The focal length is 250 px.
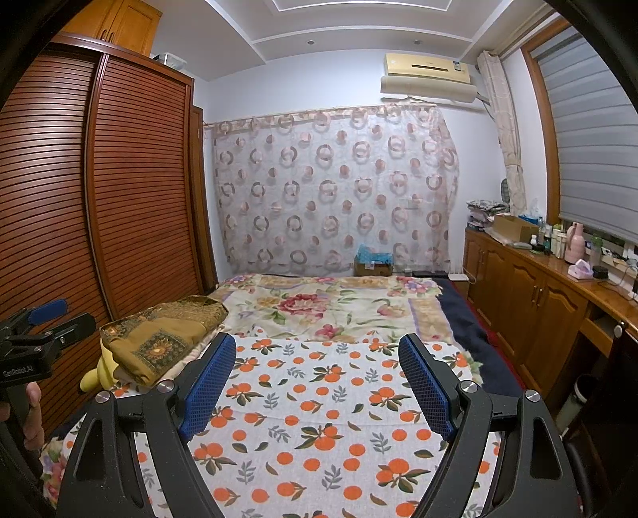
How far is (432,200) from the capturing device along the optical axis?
73.55 inches

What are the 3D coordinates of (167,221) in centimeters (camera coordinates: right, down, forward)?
(-78.6, -25.8, 109.2)

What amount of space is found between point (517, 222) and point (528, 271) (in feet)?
1.327

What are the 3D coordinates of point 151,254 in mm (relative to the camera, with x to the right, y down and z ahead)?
(-803, -80, 987)

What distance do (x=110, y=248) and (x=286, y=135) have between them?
5.579 ft

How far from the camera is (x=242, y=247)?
7.526ft

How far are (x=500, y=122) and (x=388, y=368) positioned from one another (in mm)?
2162

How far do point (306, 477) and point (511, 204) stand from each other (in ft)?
7.050

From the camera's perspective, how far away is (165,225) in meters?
1.081

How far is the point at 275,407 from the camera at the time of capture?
33.5 cm

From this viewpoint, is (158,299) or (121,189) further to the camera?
(158,299)

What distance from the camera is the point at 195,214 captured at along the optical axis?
4.270 feet

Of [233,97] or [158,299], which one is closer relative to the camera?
[158,299]

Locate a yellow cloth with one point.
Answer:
[104, 369]

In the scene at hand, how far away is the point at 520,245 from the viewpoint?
3.899 ft

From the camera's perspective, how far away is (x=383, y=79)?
4.885 feet

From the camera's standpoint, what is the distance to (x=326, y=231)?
2125mm

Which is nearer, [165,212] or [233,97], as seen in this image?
[165,212]
